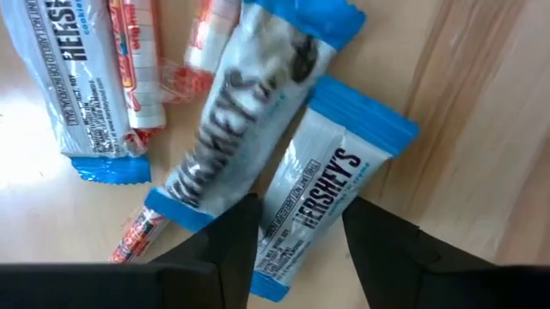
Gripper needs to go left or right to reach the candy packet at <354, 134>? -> Right, no doubt.
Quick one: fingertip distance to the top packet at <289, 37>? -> approx 6.3 cm
